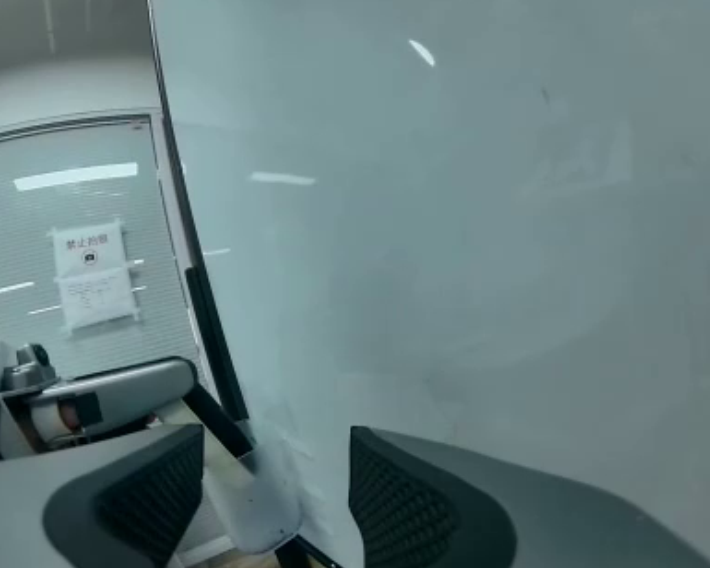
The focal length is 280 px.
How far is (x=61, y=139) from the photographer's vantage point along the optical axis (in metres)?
0.809

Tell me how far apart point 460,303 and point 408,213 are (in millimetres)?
38

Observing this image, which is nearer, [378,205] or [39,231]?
[378,205]

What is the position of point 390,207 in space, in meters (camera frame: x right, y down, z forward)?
(0.015, -0.030, 0.113)

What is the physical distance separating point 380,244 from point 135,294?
1257mm

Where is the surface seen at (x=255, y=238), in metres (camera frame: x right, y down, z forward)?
(-0.068, -0.032, 0.184)

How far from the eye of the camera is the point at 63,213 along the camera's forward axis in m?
0.786

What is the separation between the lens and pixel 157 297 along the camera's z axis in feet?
3.339

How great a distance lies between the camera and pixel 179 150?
255mm

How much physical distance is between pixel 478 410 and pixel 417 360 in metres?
0.031

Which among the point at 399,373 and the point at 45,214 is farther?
the point at 45,214

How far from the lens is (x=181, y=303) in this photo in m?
1.086

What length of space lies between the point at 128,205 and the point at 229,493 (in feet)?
4.525

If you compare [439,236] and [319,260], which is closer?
[439,236]

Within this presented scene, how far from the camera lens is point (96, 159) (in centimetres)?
92.5

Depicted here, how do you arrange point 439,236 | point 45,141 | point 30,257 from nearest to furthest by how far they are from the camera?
1. point 439,236
2. point 30,257
3. point 45,141

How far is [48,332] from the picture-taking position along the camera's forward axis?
0.671 m

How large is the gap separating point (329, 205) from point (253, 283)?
0.312 feet

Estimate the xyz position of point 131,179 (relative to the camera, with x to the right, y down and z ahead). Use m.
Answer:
(-1.048, -0.539, 1.031)

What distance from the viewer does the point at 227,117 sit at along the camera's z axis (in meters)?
0.179

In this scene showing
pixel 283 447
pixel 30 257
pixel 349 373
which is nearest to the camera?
pixel 349 373

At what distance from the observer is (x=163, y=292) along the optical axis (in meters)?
1.039

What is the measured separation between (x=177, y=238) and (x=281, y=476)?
1.275 metres
